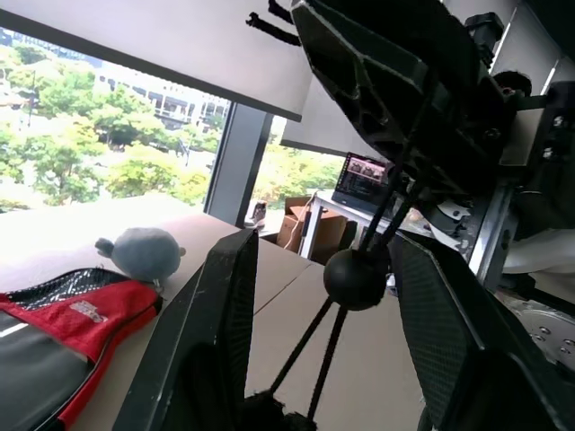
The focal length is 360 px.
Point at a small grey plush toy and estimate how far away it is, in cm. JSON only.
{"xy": [139, 254], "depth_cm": 41.4}
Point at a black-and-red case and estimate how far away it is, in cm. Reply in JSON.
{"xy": [63, 323], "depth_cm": 29.6}
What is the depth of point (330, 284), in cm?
11.0
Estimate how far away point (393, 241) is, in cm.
10.8
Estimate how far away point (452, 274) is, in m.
0.072
